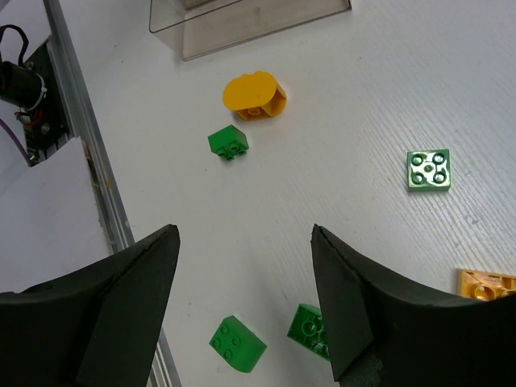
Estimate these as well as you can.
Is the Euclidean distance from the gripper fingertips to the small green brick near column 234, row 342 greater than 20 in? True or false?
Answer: False
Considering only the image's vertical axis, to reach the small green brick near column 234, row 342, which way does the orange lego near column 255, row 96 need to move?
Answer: Down
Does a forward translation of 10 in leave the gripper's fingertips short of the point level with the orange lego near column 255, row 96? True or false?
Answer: False
